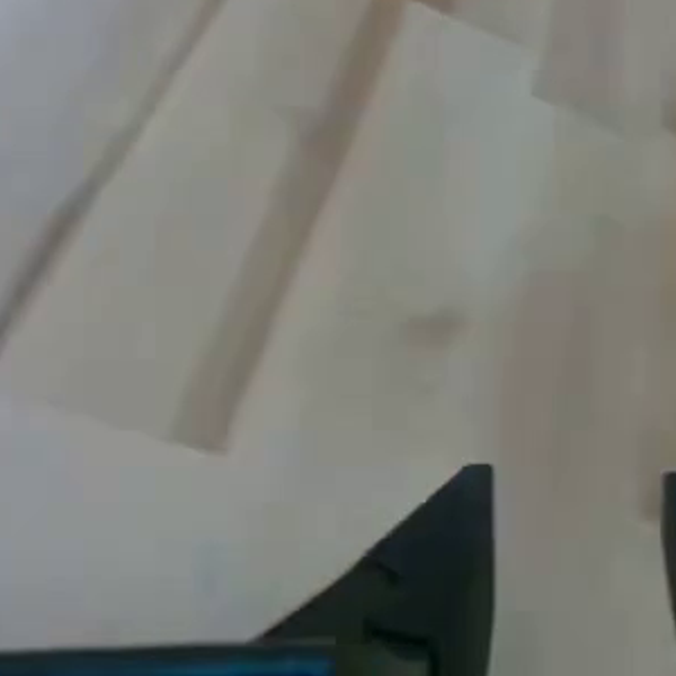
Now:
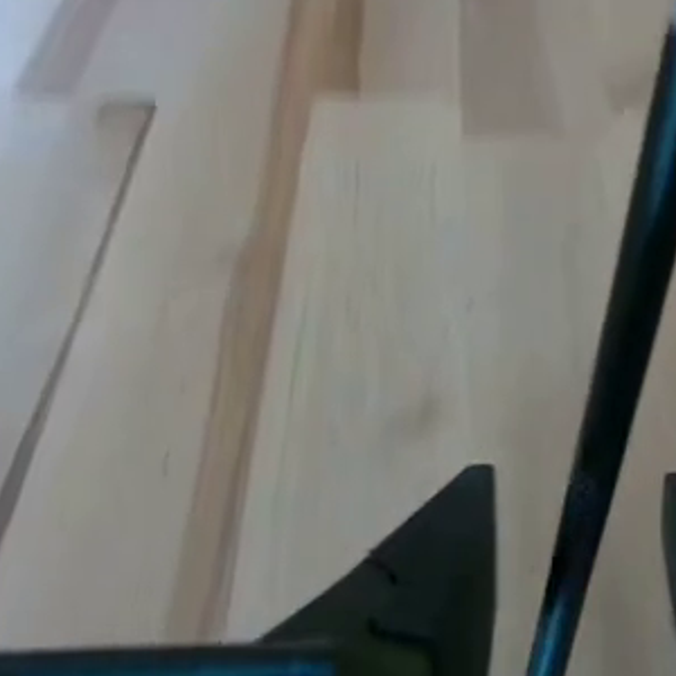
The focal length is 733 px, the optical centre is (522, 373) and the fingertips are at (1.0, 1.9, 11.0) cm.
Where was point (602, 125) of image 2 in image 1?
[651, 136]
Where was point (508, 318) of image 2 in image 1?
[533, 269]
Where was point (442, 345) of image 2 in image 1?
[472, 272]
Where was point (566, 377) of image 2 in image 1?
[577, 341]
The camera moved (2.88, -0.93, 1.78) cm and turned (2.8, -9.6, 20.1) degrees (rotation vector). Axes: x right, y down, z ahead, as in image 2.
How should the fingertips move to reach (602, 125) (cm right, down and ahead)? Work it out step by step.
Match in image 1: (651, 136)
Lens distortion: small
Without the rotation = (651, 136) rotated by (-2.8, 9.6, -20.1) degrees = (690, 115)
Disparity in x = 690 - 602 = 88 px
Pixels from centre = 690 - 522 = 168 px
Depth = (focal length × move right - pixels from centre × move ahead) / disparity = (733 × 2.88 - 168 × 1.78) / 88 = (2111.04 - 299.04) / 88 = 1812 / 88 = 20.6 cm
Right of the camera = (x - centre x) × depth / focal length = (602 - 522) × 20.6 / 733 = 2.2 cm
Down from the camera = (y - centre y) × depth / focal length = (125 - 373) × 20.6 / 733 = -7.0 cm
Offset = (right, down, depth) - fingertips = (2.2, -7.0, 20.6) - (1.0, 1.9, 11.0) = (1.2, -8.9, 9.6) cm
Between the fingers? no
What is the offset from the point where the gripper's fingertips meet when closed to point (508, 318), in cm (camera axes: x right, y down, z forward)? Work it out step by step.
Match in image 1: (533, 269)
Lens distortion: small
Without the rotation = (533, 269) rotated by (-2.8, 9.6, -20.1) degrees = (624, 285)
Disparity in x = 624 - 508 = 116 px
Pixels from centre = 624 - 522 = 102 px
Depth = (focal length × move right - pixels from centre × move ahead) / disparity = (733 × 2.88 - 102 × 1.78) / 116 = (2111.04 - 181.56) / 116 = 1929.48 / 116 = 16.6 cm
Right of the camera = (x - centre x) × depth / focal length = (508 - 522) × 16.6 / 733 = -0.3 cm
Down from the camera = (y - centre y) × depth / focal length = (318 - 373) × 16.6 / 733 = -1.2 cm
Offset = (right, down, depth) - fingertips = (-0.3, -1.2, 16.6) - (1.0, 1.9, 11.0) = (-1.3, -3.1, 5.6) cm
Between the fingers? no
